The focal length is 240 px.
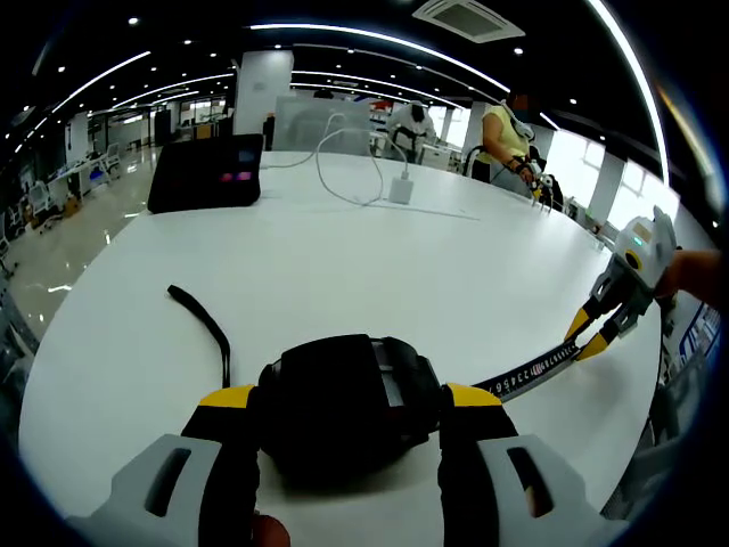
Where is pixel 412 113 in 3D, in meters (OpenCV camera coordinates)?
(0.527, -1.601, 1.928)

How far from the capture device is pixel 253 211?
0.38 metres

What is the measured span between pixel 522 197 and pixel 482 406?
159.5cm

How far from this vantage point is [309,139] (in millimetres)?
987

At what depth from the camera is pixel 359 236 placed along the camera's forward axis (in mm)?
354

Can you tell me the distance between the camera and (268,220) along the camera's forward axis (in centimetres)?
35.6

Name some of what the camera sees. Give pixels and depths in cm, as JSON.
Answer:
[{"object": "black tape measure case", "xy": [345, 399], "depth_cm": 7.4}]

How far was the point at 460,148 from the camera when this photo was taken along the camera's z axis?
5153 mm

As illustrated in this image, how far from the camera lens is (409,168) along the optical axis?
93.7cm

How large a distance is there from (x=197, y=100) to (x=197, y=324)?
637.2cm

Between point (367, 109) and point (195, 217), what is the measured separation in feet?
3.41

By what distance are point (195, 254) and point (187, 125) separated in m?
6.08

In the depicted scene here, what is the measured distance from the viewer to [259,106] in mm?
3868

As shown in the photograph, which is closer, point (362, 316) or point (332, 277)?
point (362, 316)

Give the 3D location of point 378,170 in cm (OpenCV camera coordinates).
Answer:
(6.9, -37.7, 79.6)

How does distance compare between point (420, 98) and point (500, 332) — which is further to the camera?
point (420, 98)

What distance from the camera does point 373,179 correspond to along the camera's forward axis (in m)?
0.66

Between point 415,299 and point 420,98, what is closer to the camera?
point 415,299
